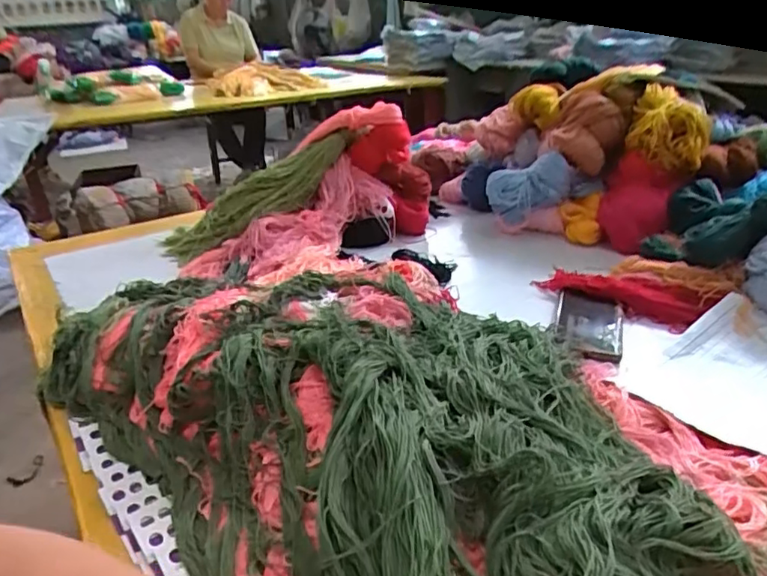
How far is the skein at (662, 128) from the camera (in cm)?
88.2
